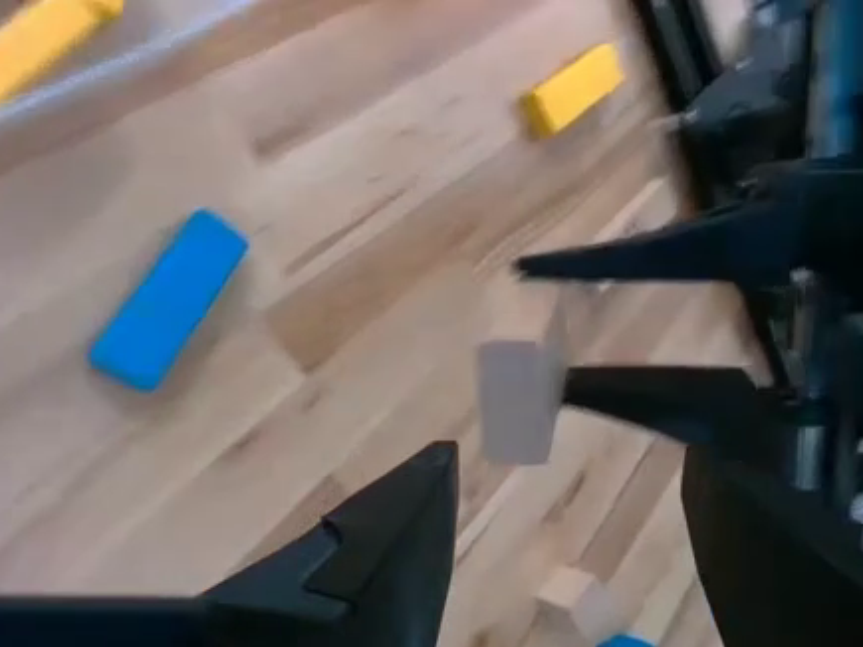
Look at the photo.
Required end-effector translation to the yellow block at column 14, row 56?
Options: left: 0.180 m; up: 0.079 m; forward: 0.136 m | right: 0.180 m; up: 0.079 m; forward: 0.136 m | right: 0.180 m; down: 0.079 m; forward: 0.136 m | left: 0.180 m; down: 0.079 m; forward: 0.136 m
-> left: 0.180 m; up: 0.079 m; forward: 0.136 m
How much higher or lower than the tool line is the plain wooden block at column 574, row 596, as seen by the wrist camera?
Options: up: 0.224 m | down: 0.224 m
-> down: 0.224 m
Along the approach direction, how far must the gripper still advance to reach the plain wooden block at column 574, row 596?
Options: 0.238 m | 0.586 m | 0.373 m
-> 0.238 m
